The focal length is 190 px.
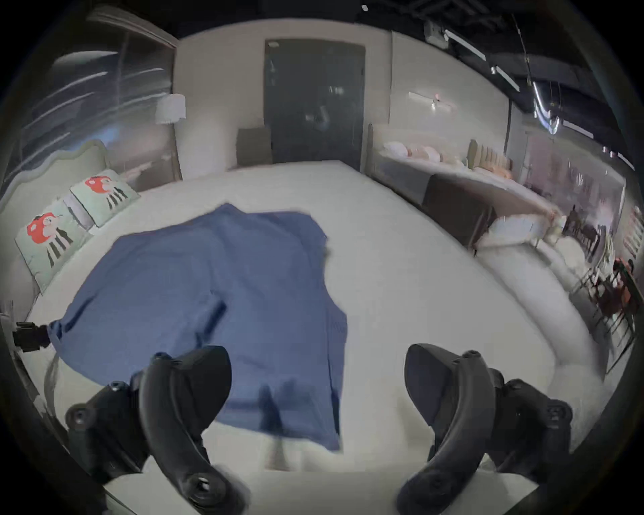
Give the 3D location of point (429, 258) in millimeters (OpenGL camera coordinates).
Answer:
(214, 0, -343)

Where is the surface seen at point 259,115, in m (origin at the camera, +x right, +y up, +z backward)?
(-0.854, 1.972, -2.047)

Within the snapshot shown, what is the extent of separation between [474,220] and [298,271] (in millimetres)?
1373

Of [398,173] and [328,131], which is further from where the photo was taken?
[328,131]

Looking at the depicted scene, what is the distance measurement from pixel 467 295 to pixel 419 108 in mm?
3496

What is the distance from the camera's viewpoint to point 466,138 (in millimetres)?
2601

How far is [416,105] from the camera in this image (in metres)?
2.199

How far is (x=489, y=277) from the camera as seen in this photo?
0.297 meters

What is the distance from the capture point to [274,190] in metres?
0.660

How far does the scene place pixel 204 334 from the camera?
19.9 centimetres

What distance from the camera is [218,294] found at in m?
0.251

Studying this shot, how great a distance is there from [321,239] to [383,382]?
256mm

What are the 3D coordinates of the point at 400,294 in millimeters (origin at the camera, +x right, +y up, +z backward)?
(118, -54, -268)

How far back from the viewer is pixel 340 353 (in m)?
0.196

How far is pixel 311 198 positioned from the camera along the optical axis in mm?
587

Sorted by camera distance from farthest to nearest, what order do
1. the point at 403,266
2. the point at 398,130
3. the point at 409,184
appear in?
the point at 398,130 > the point at 409,184 > the point at 403,266

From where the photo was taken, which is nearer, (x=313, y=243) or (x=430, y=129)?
(x=313, y=243)

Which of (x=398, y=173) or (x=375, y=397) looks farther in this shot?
(x=398, y=173)

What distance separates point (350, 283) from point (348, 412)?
0.181 meters

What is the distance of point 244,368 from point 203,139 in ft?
9.838

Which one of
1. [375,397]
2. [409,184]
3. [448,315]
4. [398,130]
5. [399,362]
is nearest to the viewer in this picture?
[375,397]

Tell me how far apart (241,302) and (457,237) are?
1.546 m

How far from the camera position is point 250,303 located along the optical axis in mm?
241
